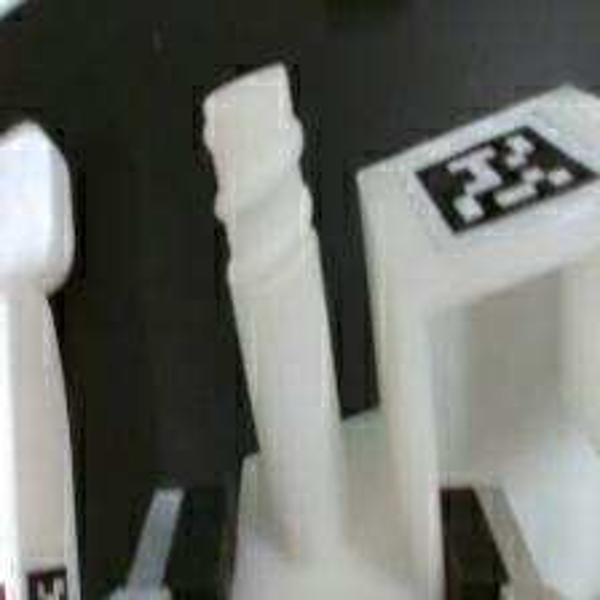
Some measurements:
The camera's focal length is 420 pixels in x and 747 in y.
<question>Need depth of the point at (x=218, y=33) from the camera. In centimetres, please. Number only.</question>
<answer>17.9</answer>
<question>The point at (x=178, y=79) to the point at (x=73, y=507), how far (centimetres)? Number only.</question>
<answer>10.4</answer>
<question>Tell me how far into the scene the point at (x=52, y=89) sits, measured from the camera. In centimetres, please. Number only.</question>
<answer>18.4</answer>
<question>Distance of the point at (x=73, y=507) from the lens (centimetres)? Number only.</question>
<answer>16.1</answer>
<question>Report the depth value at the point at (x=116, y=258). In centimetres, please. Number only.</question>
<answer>17.2</answer>
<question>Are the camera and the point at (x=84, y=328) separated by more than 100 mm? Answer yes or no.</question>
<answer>Yes.</answer>
